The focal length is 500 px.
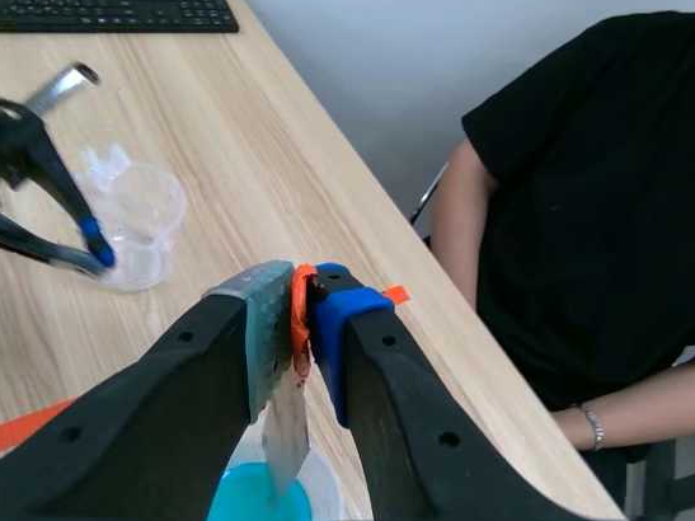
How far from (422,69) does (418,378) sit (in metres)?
0.897

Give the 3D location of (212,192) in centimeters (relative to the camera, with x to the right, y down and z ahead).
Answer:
(-14.9, -7.5, 55.4)

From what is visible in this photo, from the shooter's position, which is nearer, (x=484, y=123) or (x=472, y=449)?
(x=472, y=449)

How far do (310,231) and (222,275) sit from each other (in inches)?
4.53

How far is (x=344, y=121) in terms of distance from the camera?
99.7 cm

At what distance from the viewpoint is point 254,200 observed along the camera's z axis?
56.5cm

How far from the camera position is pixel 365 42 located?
87.5cm

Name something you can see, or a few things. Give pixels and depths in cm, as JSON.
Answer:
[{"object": "keyboard", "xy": [89, 1], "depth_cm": 67.9}]

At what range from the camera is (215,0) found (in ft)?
2.521

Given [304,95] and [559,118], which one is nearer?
[559,118]

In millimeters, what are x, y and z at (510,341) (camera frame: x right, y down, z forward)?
(229, 114, 696)

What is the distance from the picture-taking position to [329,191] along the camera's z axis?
1.991 ft

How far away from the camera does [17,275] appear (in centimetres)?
43.5

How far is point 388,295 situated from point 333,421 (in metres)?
0.156

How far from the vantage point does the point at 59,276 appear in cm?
44.5

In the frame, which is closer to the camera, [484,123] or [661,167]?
[661,167]

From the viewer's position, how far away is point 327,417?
43.4 cm

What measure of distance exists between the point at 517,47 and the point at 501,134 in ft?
0.765
